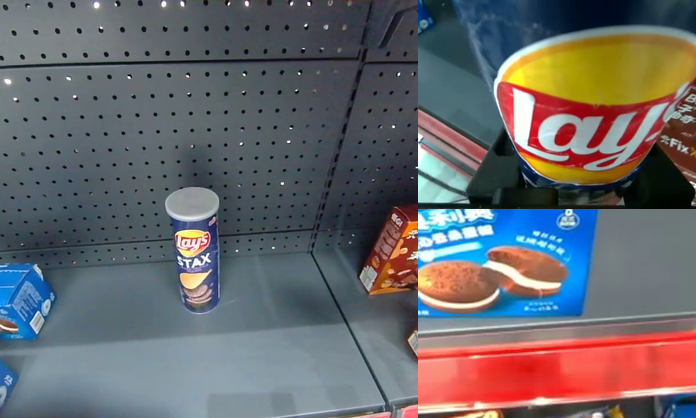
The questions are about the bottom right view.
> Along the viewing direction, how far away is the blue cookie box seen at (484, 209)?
17.8cm.
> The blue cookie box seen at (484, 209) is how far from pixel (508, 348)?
8.2cm.
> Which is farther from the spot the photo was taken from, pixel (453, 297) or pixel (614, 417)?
Pixel (614, 417).
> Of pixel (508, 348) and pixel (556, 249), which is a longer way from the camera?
Pixel (508, 348).
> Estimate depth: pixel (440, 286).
21.0cm.
